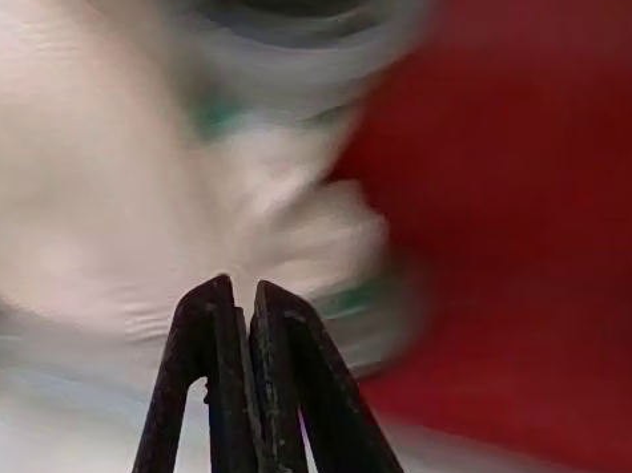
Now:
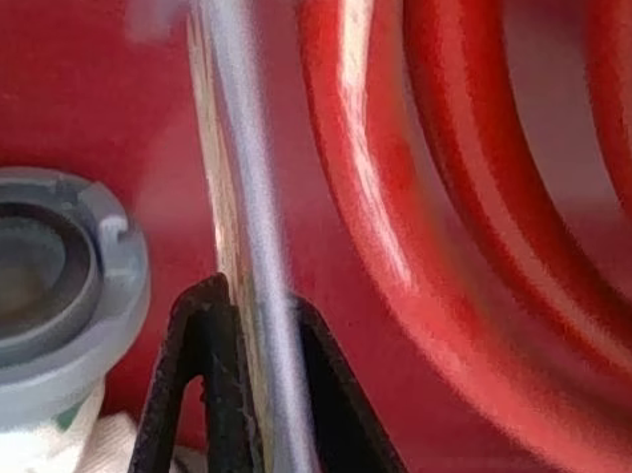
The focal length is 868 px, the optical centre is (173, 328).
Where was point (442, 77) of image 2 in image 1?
out of view
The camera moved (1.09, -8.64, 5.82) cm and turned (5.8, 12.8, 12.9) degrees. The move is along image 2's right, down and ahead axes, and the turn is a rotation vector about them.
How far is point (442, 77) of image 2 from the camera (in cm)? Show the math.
In image 1: out of view, so can't triangulate
Depth by eye: about 17.9 cm
